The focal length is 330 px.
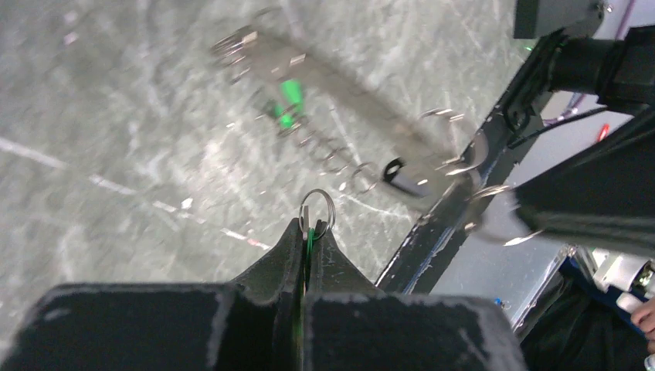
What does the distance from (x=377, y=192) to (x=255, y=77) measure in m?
0.175

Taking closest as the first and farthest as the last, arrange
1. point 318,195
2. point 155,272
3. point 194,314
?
point 194,314 < point 155,272 < point 318,195

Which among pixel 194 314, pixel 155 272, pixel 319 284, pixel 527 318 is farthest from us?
pixel 527 318

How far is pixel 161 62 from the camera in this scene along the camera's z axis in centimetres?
20.7

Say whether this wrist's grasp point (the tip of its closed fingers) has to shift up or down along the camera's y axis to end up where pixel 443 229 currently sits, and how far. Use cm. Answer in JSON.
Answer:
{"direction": "down", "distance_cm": 3.9}

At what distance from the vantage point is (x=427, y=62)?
1.058ft

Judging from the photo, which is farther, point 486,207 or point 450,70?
point 486,207

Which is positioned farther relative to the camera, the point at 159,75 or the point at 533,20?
the point at 533,20

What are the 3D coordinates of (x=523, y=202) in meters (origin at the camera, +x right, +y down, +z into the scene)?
(0.061, 0.005, 0.102)

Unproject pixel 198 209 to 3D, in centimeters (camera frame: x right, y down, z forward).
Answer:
(-9.9, 1.7, 25.6)

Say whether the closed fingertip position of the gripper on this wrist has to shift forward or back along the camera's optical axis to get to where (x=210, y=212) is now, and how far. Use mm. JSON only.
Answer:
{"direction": "forward", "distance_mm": 113}

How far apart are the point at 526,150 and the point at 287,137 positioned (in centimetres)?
38.2

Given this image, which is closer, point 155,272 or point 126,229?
point 126,229

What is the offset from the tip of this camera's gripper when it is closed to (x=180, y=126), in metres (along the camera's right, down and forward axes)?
(-0.094, -0.059, 0.078)

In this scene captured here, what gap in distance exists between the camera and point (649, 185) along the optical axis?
0.089 m

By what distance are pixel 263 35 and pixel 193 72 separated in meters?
0.055

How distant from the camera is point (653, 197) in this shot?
0.086 m

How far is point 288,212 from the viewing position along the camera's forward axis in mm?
303

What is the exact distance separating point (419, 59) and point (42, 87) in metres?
0.287

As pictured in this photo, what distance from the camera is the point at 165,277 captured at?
263 mm

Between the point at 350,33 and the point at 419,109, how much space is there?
0.114 metres

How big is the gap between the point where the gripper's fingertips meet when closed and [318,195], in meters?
0.165

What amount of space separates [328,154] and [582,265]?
2.863 ft

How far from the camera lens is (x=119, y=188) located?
0.726 feet

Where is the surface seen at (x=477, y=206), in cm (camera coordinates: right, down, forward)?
(21.3, 2.7, 46.8)

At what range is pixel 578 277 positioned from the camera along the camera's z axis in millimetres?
980

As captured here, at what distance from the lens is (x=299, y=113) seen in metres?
0.271
